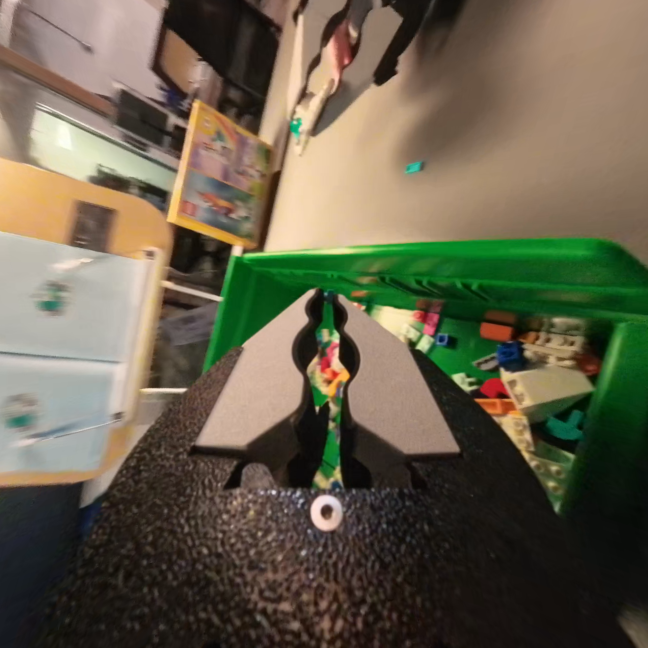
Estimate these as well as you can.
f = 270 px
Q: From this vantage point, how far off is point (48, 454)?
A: 29.0 centimeters
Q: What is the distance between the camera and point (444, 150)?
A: 22.4 centimeters
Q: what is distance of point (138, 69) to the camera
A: 498.9 centimeters
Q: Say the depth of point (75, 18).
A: 444.4 centimeters
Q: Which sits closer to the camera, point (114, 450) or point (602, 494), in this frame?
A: point (602, 494)
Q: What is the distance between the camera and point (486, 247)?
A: 8.3 centimeters
